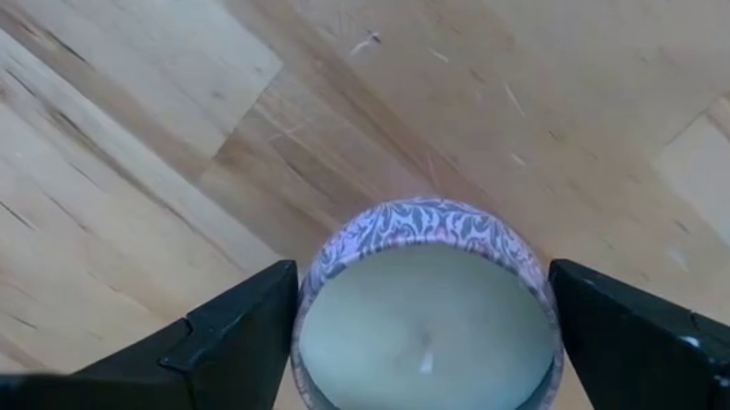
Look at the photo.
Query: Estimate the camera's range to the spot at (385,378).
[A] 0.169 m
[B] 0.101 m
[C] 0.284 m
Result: [B] 0.101 m
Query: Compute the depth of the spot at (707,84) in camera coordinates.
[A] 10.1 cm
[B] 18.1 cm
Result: [A] 10.1 cm
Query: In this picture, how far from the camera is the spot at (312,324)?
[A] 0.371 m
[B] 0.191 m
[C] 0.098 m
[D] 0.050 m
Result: [C] 0.098 m
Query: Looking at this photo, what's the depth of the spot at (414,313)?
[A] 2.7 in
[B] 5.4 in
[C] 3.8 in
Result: [C] 3.8 in
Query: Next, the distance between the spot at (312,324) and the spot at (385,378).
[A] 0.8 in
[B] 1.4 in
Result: [A] 0.8 in
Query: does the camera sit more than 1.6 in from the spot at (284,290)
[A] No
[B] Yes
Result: [B] Yes
